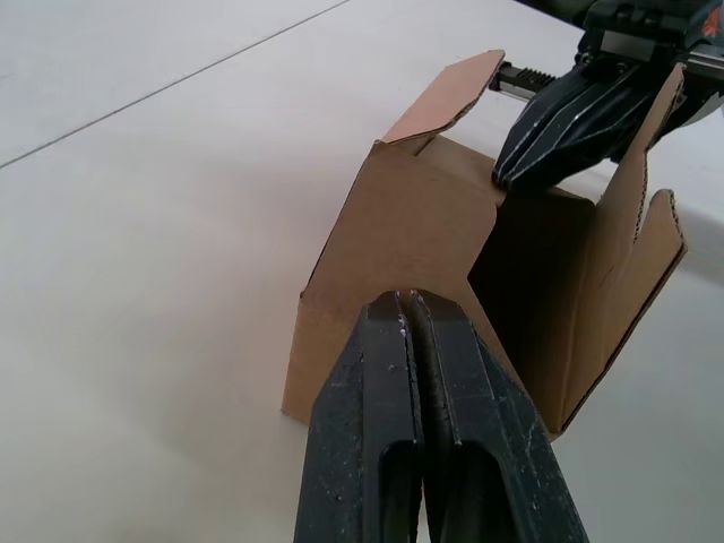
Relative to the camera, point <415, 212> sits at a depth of 10.8 centimetres.
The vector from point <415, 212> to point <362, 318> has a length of 3.9 centimetres.
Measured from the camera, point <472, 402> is 6.1 centimetres away.
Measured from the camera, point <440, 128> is 12.3 centimetres away.
